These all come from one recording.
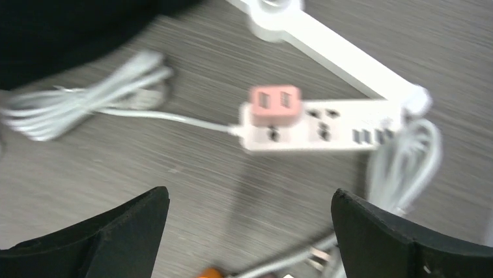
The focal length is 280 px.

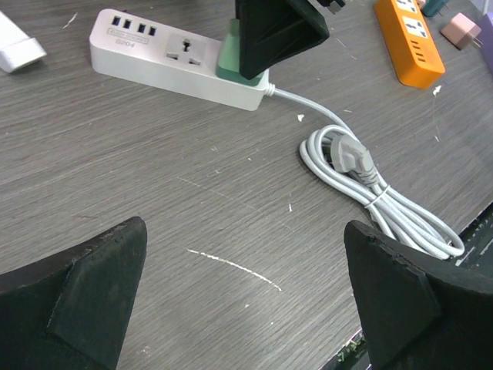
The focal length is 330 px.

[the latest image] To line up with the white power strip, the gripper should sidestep left.
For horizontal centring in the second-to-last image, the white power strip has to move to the left.
